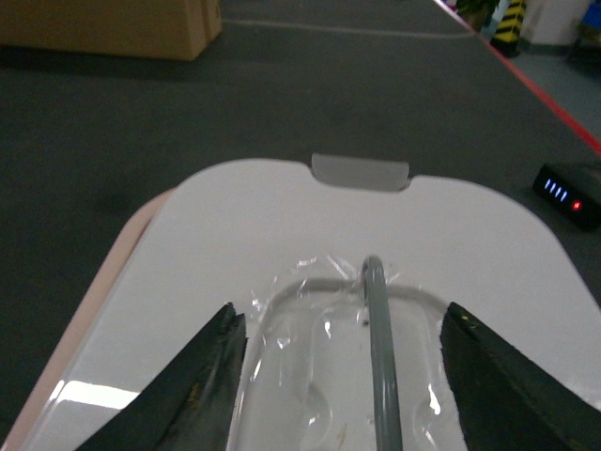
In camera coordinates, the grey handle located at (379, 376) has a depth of 14.5 centimetres.
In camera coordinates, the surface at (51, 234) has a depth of 42.3 centimetres.
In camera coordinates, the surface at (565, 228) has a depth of 48.4 centimetres.
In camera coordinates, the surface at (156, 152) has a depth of 56.5 centimetres.
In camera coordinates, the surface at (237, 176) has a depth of 22.8 centimetres.
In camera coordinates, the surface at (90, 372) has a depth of 13.9 centimetres.
